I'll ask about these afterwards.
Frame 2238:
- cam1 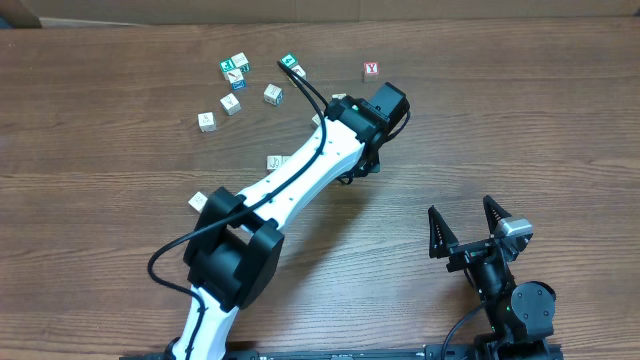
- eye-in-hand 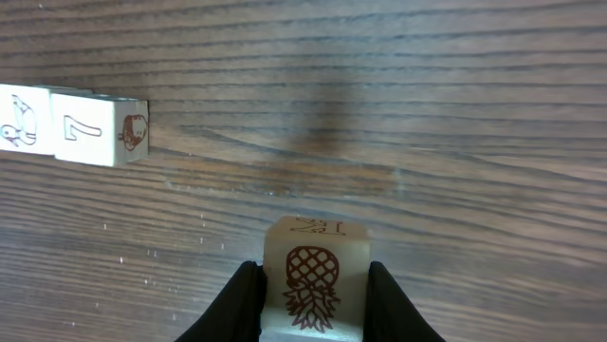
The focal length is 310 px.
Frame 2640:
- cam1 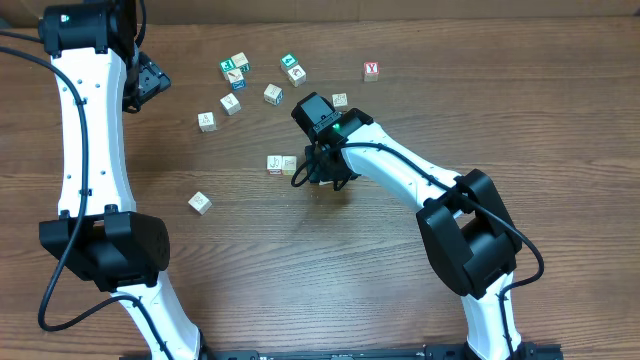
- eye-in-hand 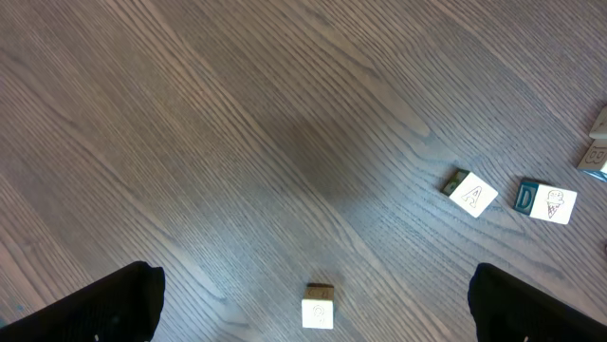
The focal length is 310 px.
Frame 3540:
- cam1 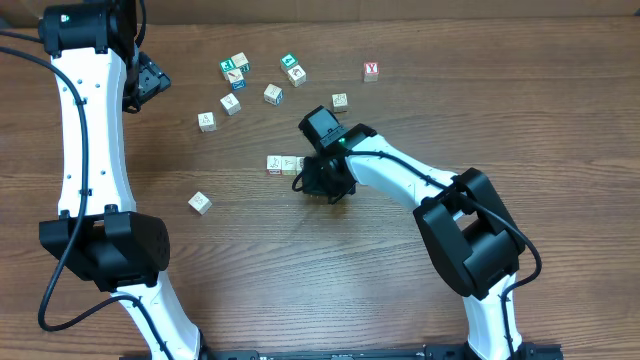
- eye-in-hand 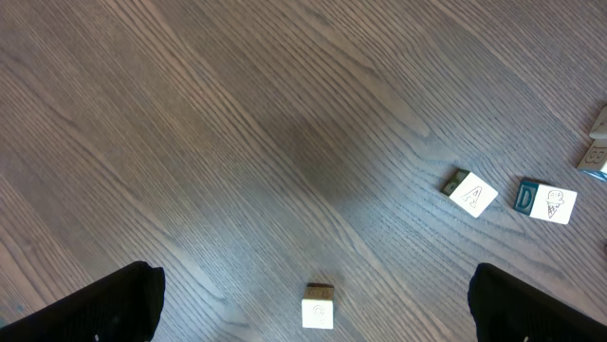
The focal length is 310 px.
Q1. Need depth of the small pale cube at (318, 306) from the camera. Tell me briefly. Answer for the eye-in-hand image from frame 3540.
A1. 302 millimetres from the camera.

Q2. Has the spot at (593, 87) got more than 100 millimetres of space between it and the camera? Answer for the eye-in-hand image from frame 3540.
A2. Yes

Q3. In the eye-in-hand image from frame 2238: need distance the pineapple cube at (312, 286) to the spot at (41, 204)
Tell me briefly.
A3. Roughly 185 millimetres in a straight line.

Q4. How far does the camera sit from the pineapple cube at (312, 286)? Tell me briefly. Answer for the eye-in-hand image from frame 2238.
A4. The depth is 89 millimetres.

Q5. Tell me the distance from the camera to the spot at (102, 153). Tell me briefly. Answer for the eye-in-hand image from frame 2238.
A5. About 140 millimetres.

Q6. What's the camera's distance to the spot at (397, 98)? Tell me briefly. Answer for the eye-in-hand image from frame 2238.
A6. It's 154 millimetres away.

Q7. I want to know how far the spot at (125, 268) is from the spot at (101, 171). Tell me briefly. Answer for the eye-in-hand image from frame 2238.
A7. Close to 61 millimetres.

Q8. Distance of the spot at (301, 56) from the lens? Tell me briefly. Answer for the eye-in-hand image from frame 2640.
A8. Close to 315 millimetres.

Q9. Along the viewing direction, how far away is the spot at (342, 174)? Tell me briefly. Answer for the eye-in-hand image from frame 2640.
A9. Roughly 319 millimetres from the viewpoint.

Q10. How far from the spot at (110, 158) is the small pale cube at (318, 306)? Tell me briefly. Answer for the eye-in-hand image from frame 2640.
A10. My estimate is 288 millimetres.

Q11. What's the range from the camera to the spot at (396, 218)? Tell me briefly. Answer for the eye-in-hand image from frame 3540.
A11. 310 millimetres, roughly.

